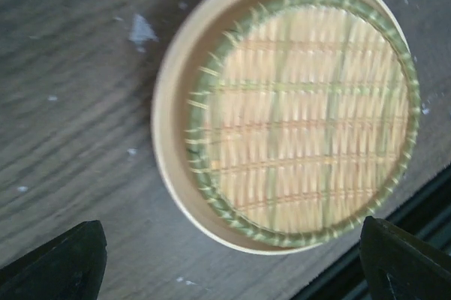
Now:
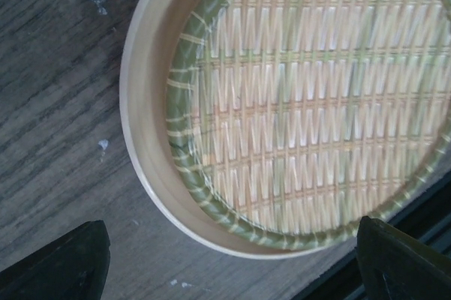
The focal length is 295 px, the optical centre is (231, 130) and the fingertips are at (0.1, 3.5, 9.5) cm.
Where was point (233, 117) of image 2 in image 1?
[235, 131]
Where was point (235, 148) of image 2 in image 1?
[236, 157]
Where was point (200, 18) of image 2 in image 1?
[214, 56]
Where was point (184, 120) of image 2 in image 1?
[199, 131]
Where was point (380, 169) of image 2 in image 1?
[355, 180]
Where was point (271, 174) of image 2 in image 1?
[265, 180]
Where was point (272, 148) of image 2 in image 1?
[266, 159]
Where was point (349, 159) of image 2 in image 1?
[329, 170]
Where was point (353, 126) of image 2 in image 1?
[331, 143]
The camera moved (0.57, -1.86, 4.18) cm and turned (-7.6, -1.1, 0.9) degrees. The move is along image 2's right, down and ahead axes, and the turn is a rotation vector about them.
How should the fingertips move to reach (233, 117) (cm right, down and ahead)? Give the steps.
Match in image 1: (235, 131)
Lens distortion: small
With the camera's turn undone = (235, 131) rotated by (7.6, 1.1, -0.9) degrees = (240, 92)
Disparity in y = 92 − 117 = -25 px
Pixels from centre = 92 − 130 = -38 px
Depth = (focal length × move down − pixels from centre × move ahead) ÷ disparity = (295 × (-1.86) − (-38) × 4.18) ÷ (-25) = (-548.7 − (-158.84)) ÷ (-25) = -389.86 ÷ (-25) = 15.6 cm
Right of the camera = (x − centre x) × depth ÷ focal length = (233 − 231) × 15.6 ÷ 295 = 0.1 cm
Down from the camera = (y − centre y) × depth ÷ focal length = (117 − 130) × 15.6 ÷ 295 = -0.7 cm
Offset = (right, down, depth) − fingertips = (0.1, -0.7, 15.6) − (0.1, 3.5, 9.5) = (0.0, -4.2, 6.1) cm
Between the fingers? no
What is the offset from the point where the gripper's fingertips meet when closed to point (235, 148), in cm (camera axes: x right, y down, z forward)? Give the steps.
Match in image 1: (236, 157)
Lens distortion: small
With the camera's turn undone = (236, 157) rotated by (7.6, 1.1, -0.9) degrees = (242, 118)
Disparity in y = 118 − 148 = -30 px
Pixels from centre = 118 − 130 = -12 px
Depth = (focal length × move down − pixels from centre × move ahead) ÷ disparity = (295 × (-1.86) − (-12) × 4.18) ÷ (-30) = (-548.7 − (-50.16)) ÷ (-30) = -498.54 ÷ (-30) = 16.6 cm
Right of the camera = (x − centre x) × depth ÷ focal length = (235 − 231) × 16.6 ÷ 295 = 0.2 cm
Down from the camera = (y − centre y) × depth ÷ focal length = (148 − 130) × 16.6 ÷ 295 = 1.0 cm
Offset = (right, down, depth) − fingertips = (0.2, 1.0, 16.6) − (0.1, 3.5, 9.5) = (0.1, -2.5, 7.1) cm
Between the fingers? no
